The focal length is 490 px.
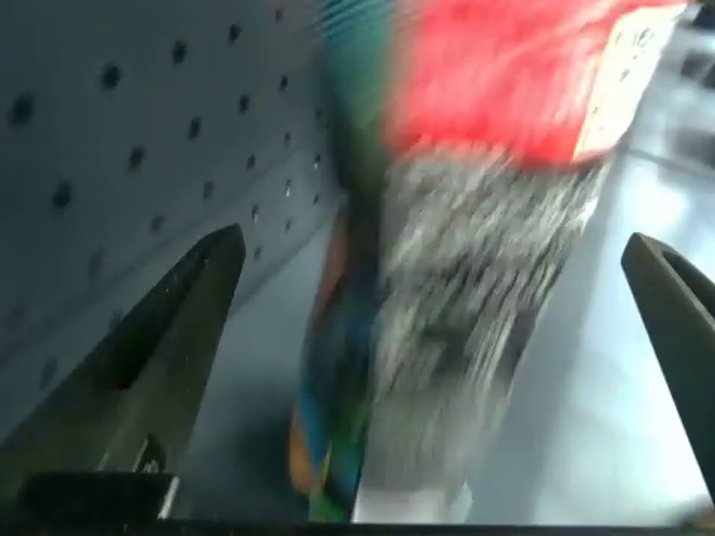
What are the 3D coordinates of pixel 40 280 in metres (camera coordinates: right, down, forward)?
(-0.083, 0.003, 0.136)

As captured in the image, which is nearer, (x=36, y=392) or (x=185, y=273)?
(x=185, y=273)

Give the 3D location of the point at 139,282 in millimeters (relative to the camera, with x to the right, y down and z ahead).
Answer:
(-71, 5, 167)

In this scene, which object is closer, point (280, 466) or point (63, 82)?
point (63, 82)

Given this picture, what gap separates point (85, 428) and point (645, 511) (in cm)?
19.6

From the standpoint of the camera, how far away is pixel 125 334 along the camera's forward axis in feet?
0.291

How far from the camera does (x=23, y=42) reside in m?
0.112

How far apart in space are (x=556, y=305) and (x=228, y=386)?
17.9 centimetres

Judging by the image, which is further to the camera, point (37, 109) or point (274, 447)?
point (274, 447)

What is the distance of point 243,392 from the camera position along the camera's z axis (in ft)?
0.637

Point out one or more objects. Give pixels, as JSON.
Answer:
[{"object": "can", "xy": [469, 224]}]

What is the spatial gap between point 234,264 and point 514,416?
0.478 ft

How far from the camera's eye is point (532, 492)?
181 mm

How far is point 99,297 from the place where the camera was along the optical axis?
15.6 cm

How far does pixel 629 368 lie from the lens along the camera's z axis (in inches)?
9.42

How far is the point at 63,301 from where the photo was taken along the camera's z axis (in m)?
0.145

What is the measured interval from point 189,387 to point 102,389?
0.063 feet

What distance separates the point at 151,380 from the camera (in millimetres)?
82
